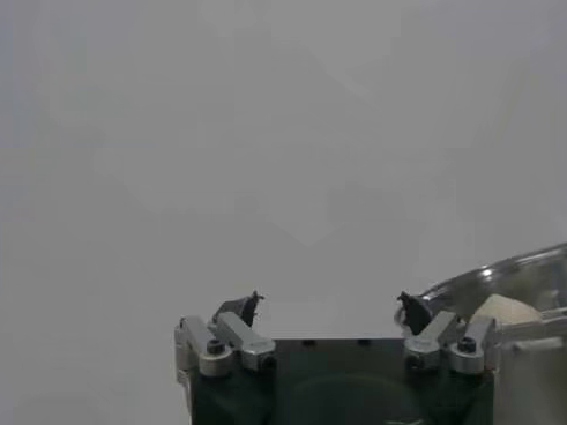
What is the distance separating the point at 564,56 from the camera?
0.756 metres

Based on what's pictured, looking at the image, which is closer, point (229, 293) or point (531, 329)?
point (531, 329)

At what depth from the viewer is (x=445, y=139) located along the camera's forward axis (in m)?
0.690

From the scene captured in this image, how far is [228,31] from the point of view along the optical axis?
0.664 metres

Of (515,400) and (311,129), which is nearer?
(515,400)

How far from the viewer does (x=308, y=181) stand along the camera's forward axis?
2.123 ft

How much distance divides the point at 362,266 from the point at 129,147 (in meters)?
0.427

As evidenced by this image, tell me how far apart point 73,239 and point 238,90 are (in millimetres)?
353

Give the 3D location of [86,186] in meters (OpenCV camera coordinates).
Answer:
(-0.307, -0.041, 0.612)

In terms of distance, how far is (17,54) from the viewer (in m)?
0.624

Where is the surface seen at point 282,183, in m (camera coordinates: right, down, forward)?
(-0.001, -0.050, 0.643)

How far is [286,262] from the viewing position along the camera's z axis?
62.9 cm

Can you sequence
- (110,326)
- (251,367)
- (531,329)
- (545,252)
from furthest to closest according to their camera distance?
(110,326), (545,252), (531,329), (251,367)

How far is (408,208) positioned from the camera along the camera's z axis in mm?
663

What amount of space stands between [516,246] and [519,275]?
30.3cm

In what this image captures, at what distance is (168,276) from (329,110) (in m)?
0.389

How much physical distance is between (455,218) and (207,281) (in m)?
0.449

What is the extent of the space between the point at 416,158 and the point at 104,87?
1.778 feet

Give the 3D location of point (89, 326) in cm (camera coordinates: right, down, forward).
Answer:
(-29.4, 17.3, 59.6)

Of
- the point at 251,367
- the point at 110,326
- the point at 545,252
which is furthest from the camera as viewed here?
the point at 110,326

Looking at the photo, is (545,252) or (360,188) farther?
(360,188)

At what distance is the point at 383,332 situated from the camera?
2.072 ft

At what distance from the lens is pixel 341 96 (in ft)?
2.207
